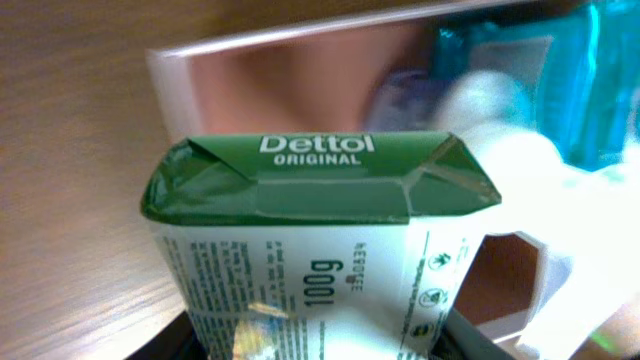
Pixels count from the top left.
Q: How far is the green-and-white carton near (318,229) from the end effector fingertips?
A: It's 52 mm.
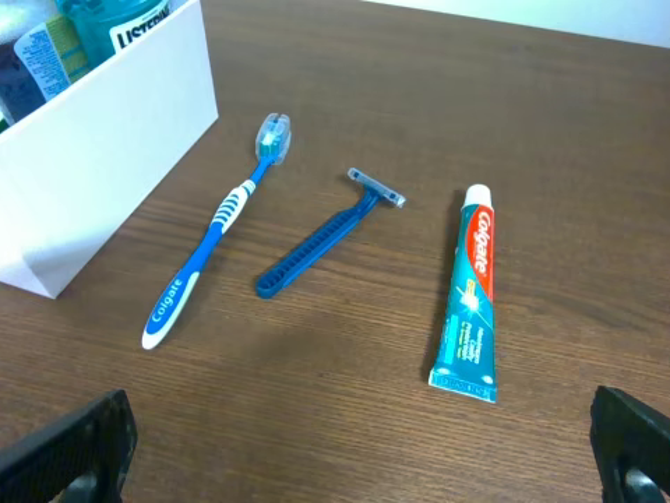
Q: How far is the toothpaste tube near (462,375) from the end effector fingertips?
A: It's 149 mm.
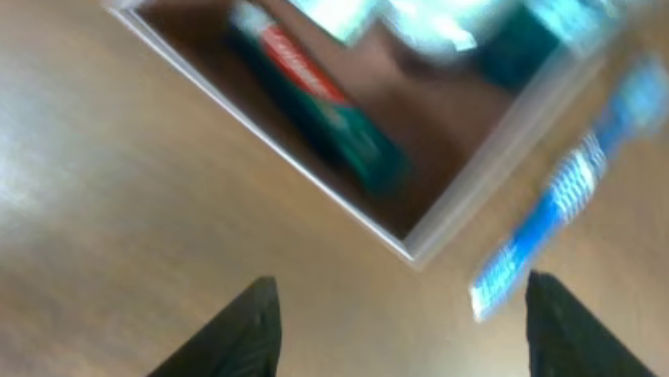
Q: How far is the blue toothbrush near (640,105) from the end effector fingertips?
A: It's 301 mm.
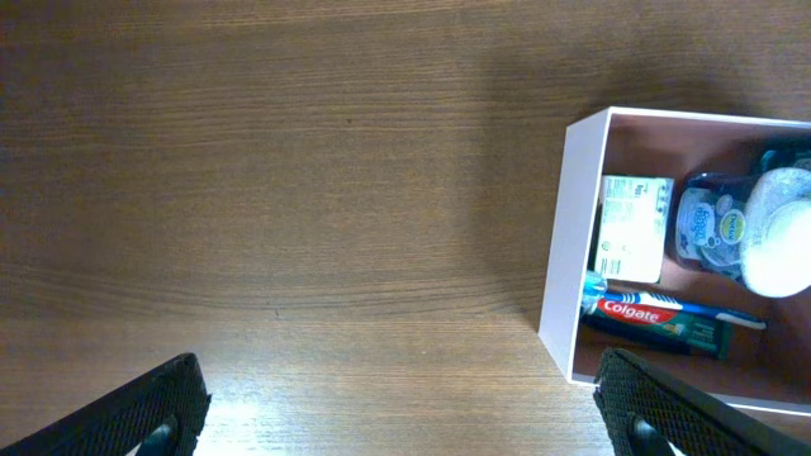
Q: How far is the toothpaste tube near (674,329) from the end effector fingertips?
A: It's 347 mm.
